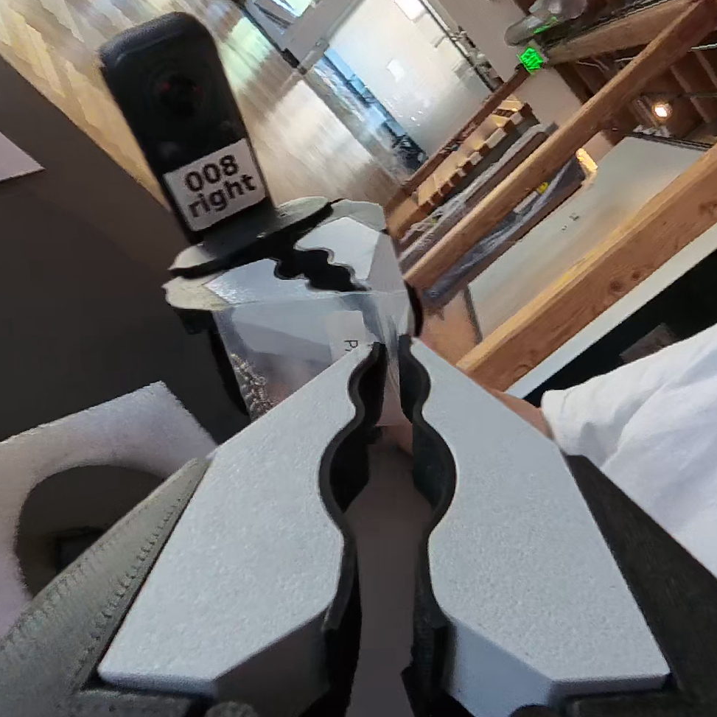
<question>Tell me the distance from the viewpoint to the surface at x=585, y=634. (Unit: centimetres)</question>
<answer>about 6.5 cm</answer>
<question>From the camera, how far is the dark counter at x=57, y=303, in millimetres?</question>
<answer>about 255 mm</answer>
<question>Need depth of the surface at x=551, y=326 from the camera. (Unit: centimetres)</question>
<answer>about 229.7 cm</answer>
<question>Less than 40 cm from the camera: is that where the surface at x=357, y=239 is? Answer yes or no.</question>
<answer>yes</answer>
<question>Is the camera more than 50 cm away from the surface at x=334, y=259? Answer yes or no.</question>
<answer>no</answer>
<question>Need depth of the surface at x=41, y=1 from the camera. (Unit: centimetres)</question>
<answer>about 360.1 cm</answer>
